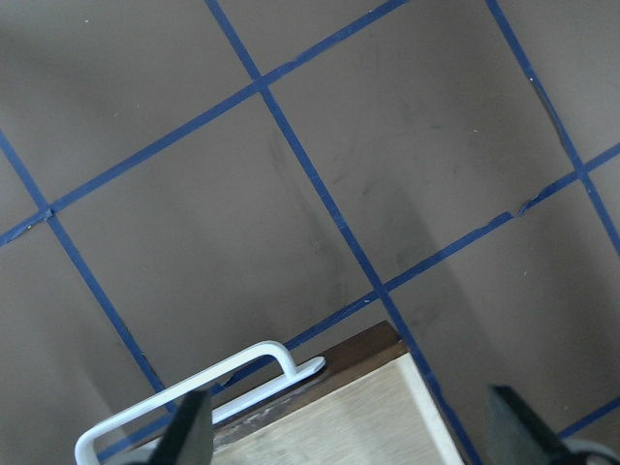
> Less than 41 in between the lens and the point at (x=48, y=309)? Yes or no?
yes
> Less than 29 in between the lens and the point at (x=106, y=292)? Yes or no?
yes
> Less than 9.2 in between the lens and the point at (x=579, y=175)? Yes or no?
no
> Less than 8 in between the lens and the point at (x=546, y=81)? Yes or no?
no
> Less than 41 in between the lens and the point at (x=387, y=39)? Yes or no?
yes
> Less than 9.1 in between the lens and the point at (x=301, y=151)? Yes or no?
no
